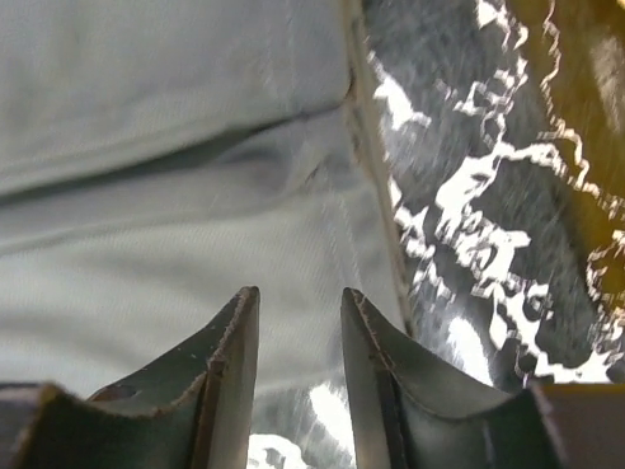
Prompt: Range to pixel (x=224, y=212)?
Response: 0.174 m

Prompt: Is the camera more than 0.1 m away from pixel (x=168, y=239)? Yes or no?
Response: yes

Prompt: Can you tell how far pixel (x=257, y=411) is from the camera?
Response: 0.217 m

